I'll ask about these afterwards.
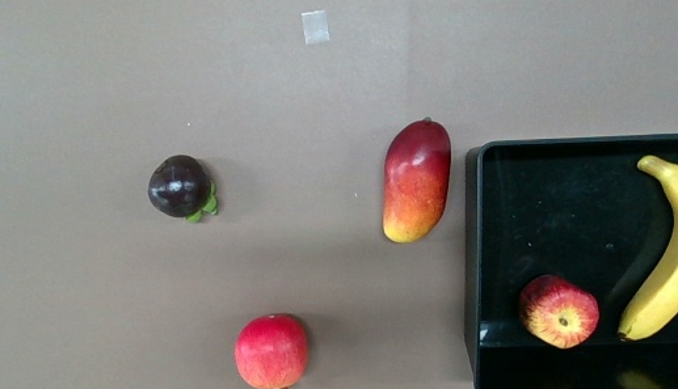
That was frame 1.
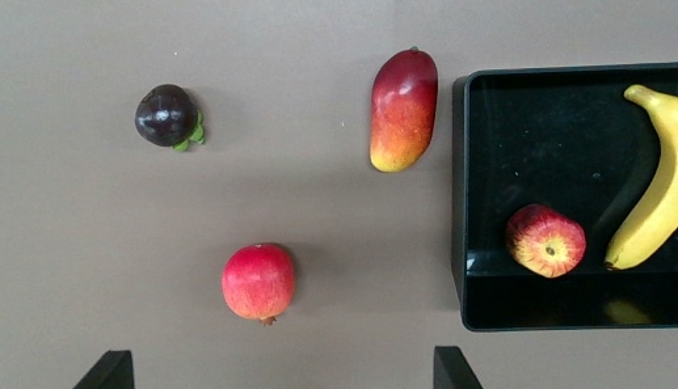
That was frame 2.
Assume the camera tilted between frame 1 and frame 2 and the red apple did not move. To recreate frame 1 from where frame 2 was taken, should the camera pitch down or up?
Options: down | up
up
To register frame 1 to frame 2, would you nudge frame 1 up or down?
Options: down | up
up
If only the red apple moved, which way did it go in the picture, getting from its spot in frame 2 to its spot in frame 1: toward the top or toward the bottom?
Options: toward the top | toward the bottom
toward the bottom
